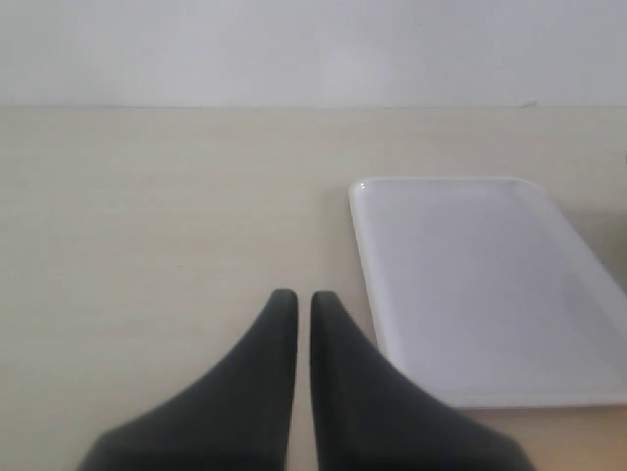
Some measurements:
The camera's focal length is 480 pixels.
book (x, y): can't see any book
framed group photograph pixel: not in frame
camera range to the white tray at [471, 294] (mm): 376
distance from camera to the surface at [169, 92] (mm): 637
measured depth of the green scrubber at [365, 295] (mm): green scrubber not found
